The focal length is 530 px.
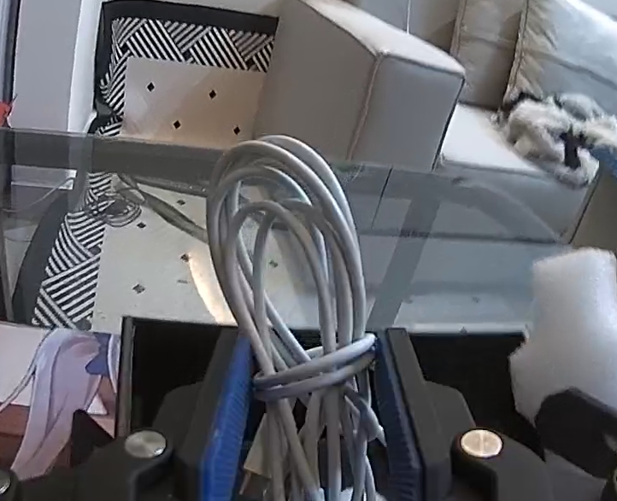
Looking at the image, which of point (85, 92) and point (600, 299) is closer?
point (600, 299)

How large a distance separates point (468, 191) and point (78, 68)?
85.8cm

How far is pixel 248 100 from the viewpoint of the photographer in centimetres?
158.9

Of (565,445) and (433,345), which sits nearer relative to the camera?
(565,445)

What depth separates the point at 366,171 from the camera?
0.562m

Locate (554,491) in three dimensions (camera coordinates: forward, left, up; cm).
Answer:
(7.2, -3.9, -4.0)

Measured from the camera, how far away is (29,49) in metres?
0.873

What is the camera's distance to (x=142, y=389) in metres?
0.178

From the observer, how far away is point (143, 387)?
0.178 meters

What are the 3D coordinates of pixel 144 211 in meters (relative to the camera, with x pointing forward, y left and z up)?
(0.408, 0.132, 0.030)

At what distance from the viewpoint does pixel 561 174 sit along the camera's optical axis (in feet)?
3.495

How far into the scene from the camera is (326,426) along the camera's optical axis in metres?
0.120

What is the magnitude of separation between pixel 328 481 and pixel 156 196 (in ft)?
1.181

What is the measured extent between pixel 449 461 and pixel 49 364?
222 mm

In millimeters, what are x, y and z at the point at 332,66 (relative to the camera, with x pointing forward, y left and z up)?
(1016, -47, 370)

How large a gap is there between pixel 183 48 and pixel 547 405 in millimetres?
1512

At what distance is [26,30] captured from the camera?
850 millimetres

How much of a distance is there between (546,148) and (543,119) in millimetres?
72

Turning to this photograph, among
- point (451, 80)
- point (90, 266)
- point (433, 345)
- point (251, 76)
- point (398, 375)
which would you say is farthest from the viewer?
point (251, 76)

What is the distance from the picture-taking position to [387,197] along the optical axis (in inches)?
22.25

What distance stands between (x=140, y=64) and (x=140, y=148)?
1105mm

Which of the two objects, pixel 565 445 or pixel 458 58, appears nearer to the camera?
pixel 565 445

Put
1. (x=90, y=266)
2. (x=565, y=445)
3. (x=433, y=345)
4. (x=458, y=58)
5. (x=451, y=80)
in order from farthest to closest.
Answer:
1. (x=458, y=58)
2. (x=451, y=80)
3. (x=90, y=266)
4. (x=433, y=345)
5. (x=565, y=445)
